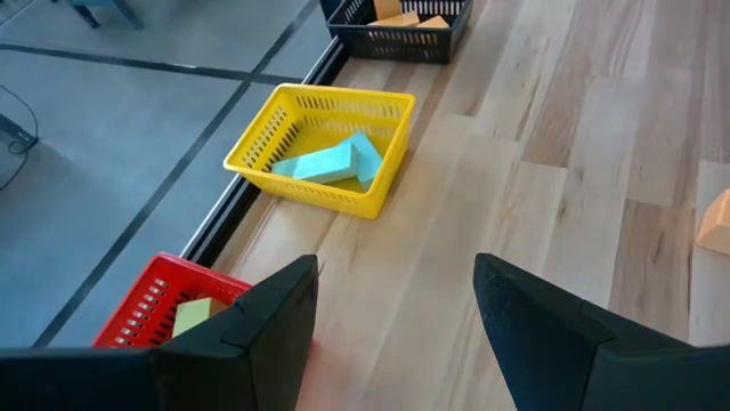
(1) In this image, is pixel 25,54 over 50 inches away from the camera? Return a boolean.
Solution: true
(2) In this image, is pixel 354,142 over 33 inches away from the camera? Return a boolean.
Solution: false
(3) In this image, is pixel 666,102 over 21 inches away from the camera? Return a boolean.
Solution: false
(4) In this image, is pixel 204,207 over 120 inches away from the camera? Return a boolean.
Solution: false
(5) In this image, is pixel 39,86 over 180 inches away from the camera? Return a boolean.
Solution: false
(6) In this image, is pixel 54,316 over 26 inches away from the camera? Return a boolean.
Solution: true
